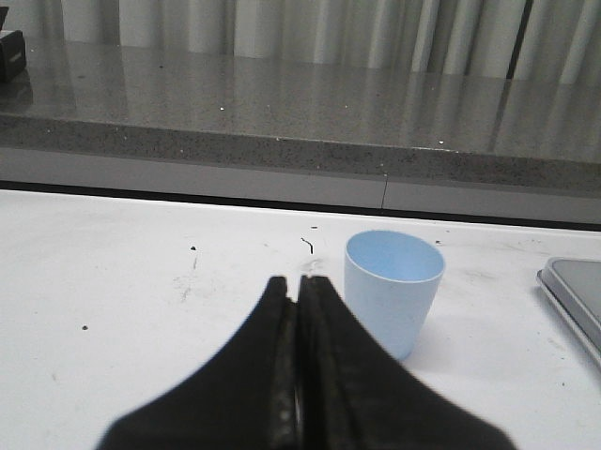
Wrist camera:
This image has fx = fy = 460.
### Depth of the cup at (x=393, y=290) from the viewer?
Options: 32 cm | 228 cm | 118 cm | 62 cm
32 cm

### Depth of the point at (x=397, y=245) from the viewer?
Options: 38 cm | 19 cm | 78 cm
38 cm

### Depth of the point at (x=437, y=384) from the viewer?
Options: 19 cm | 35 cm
35 cm

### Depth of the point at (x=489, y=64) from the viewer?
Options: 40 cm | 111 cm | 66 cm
111 cm

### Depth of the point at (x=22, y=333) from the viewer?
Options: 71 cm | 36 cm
36 cm

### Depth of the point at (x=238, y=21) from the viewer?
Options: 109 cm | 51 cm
109 cm

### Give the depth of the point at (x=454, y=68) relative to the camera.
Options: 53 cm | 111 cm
111 cm

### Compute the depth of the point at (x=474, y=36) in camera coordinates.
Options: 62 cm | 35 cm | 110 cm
110 cm

